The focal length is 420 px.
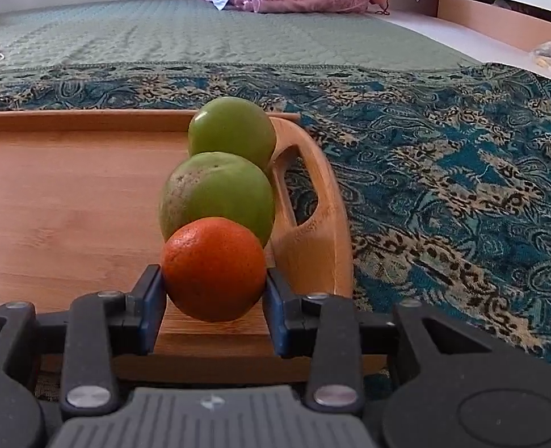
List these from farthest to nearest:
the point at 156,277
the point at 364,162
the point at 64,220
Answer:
1. the point at 364,162
2. the point at 64,220
3. the point at 156,277

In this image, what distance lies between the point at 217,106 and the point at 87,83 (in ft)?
1.002

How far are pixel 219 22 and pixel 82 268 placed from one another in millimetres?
935

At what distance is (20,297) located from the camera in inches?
7.02

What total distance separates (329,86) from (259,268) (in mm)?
456

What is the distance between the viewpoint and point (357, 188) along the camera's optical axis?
0.992ft

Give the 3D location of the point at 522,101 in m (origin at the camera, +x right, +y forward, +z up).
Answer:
(0.389, 0.554, 0.172)

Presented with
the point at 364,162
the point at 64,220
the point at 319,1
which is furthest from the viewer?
the point at 319,1

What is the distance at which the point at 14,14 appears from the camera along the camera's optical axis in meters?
1.190

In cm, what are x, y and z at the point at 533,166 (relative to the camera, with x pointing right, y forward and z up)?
(25.6, 35.7, 4.7)

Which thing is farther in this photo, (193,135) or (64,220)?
(193,135)

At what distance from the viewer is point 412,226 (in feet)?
0.887

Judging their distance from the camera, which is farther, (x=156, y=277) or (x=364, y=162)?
(x=364, y=162)

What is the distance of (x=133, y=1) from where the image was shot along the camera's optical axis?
4.500 ft

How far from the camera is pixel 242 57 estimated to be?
2.160 feet

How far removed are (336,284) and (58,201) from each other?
183 millimetres

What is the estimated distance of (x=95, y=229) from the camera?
9.02 inches

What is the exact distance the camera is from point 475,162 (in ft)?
1.124

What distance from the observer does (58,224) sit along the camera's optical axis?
0.228 meters

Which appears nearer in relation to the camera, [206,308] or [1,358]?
[1,358]

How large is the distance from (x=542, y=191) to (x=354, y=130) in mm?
192

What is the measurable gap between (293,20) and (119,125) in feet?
2.885

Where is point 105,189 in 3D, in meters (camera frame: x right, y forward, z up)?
(-0.112, 0.265, 0.022)
